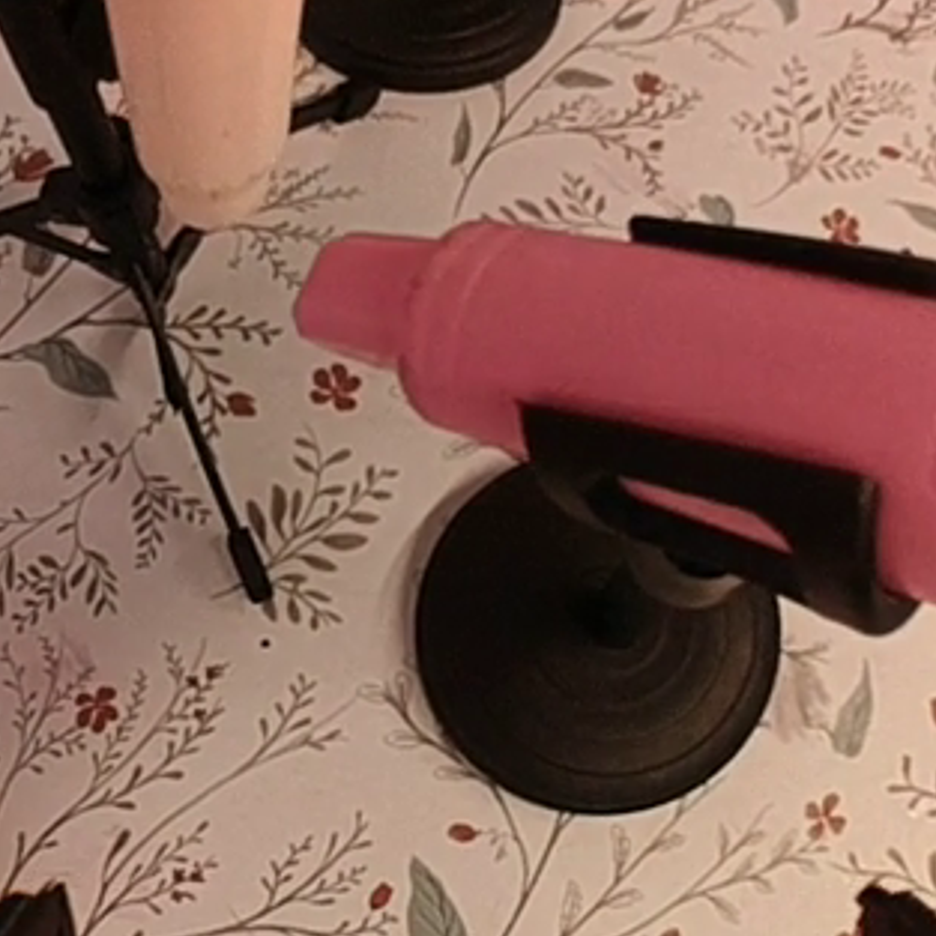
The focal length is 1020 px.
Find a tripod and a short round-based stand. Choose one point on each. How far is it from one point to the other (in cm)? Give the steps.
Tripod: at (49, 10), depth ≈ 18.9 cm
Short round-based stand: at (593, 695), depth ≈ 28.7 cm
Difference in the image plane ≈ 20.6 cm
Depth difference = 28.7 − 18.9 = 9.8 cm
Total distance = √(difference in the image plane² + depth difference²) = √(20.6² + 9.8²) = 22.8 cm
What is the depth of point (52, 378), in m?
0.328
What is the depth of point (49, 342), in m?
0.332
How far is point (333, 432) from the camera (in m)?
0.326
